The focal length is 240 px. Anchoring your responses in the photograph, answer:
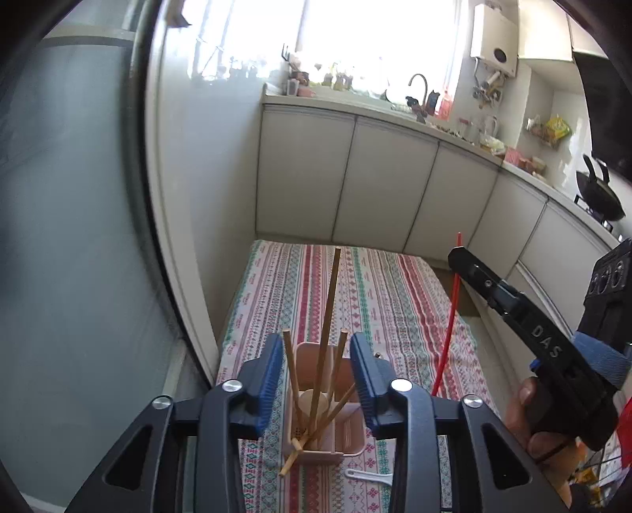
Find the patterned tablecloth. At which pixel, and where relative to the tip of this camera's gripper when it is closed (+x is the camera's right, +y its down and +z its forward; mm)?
[356, 284], offset (106, -13, 527)

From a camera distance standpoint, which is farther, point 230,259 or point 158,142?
point 230,259

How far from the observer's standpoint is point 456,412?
66mm

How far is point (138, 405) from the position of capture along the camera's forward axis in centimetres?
17.6

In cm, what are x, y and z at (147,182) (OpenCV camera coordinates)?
(-14.6, -8.1, 15.9)

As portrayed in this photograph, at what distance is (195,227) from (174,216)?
34.0 cm

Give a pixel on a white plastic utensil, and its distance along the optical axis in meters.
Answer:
(367, 476), 0.288 meters

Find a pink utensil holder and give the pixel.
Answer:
(340, 430)

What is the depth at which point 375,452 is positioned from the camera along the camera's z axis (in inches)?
12.74

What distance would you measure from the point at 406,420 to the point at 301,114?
42.42 inches

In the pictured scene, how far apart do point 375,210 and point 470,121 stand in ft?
3.391

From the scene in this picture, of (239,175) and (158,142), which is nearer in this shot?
(158,142)

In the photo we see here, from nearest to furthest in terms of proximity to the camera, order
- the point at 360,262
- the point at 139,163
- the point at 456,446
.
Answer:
the point at 456,446 < the point at 139,163 < the point at 360,262

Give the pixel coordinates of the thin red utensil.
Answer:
(451,323)

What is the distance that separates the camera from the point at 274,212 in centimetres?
116.2

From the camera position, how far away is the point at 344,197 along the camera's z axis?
3.602ft

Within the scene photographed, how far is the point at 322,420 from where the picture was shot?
24.7 centimetres

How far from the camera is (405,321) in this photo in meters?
0.574

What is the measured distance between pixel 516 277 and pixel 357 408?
1005mm

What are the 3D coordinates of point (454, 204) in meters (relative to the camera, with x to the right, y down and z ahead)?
(0.711, -0.374, 1.073)

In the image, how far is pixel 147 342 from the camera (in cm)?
21.4
